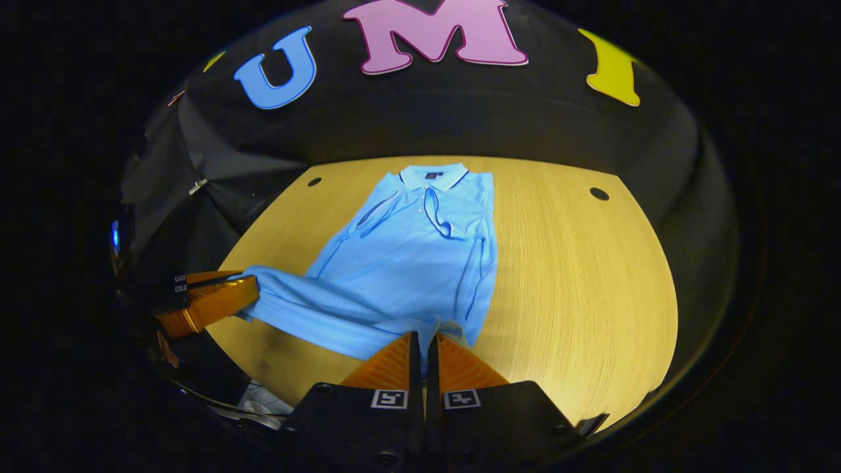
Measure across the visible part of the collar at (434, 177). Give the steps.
Actual size: about 16.0 cm
Opposite edges: (401, 179), (463, 176)
Apparent size = sqrt((463 - 401)^2 + (179 - 176)^2) = 62 px
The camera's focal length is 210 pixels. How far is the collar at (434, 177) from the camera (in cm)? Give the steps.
Depth = focal length * actual size / apparent size = 210 * 16.0 / 62 = 54.2 cm
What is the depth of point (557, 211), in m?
0.375
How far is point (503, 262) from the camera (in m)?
0.315
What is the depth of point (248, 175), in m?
0.610
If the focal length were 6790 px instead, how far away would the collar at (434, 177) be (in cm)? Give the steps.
Depth = focal length * actual size / apparent size = 6790 * 16.0 / 62 = 1752.3 cm
